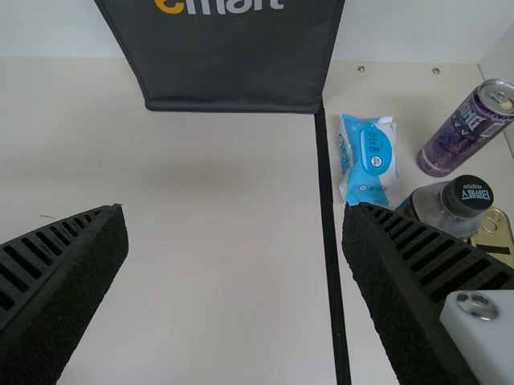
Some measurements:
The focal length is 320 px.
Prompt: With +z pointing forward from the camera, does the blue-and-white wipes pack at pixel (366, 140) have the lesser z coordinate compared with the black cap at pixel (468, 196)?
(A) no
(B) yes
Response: A

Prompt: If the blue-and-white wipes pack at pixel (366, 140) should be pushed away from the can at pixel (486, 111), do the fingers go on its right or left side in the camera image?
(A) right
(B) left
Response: A

